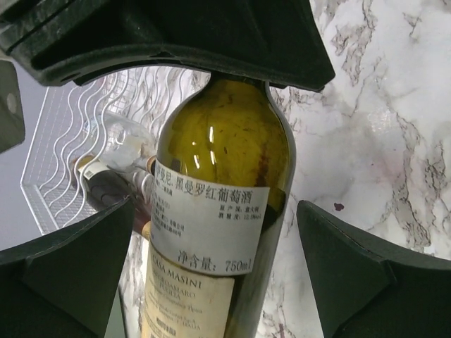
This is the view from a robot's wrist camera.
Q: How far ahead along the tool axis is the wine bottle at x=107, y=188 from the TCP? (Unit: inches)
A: 7.5 inches
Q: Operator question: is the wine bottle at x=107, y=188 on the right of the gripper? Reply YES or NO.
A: NO
